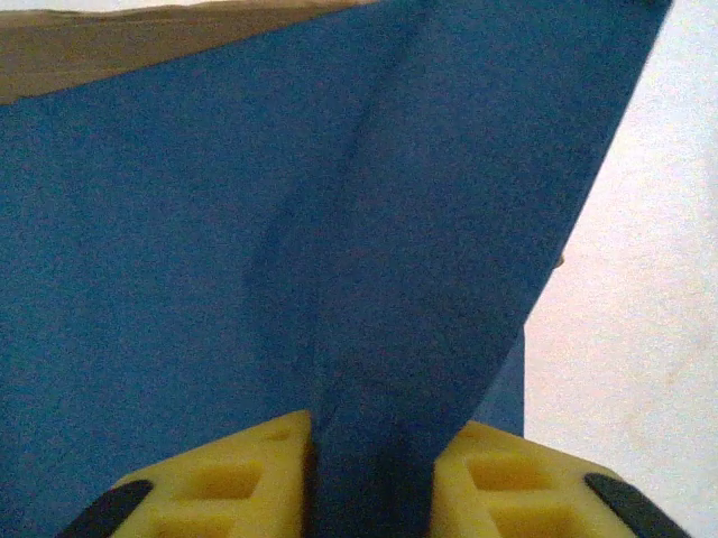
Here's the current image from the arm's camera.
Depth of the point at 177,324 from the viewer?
15.6 centimeters
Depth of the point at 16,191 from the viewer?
14.9 centimeters
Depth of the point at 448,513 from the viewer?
6.1 centimeters
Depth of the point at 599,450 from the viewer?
16.4 centimeters
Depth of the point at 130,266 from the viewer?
15.5 centimeters
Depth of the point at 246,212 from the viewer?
15.0 centimeters
